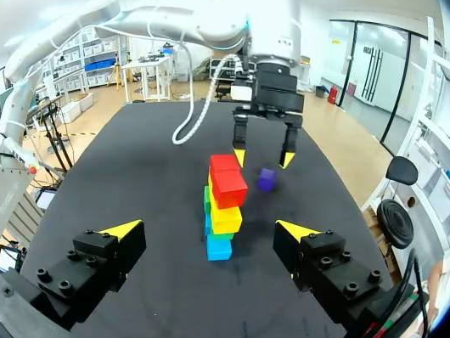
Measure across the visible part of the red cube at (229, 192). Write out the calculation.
Actual span ~ 4.0 cm
Opposite edges: (228, 171), (231, 206)
Span in pixels = sqrt((231 - 228)**2 + (206 - 171)**2) = 35 px
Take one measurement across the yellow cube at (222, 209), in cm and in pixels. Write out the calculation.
Actual span ~ 3.3 cm
Opposite edges: (210, 210), (239, 208)
Span in pixels = sqrt((239 - 210)**2 + (210 - 208)**2) = 29 px
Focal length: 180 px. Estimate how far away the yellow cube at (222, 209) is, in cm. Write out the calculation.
Depth = focal length * actual span / span in pixels = 180 * 3.3 / 29 = 20.5 cm
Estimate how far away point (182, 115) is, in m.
0.581
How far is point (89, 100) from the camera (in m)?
2.548
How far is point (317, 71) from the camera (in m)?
3.920
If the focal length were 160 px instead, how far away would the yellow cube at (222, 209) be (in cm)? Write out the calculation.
Depth = focal length * actual span / span in pixels = 160 * 3.3 / 29 = 18.2 cm
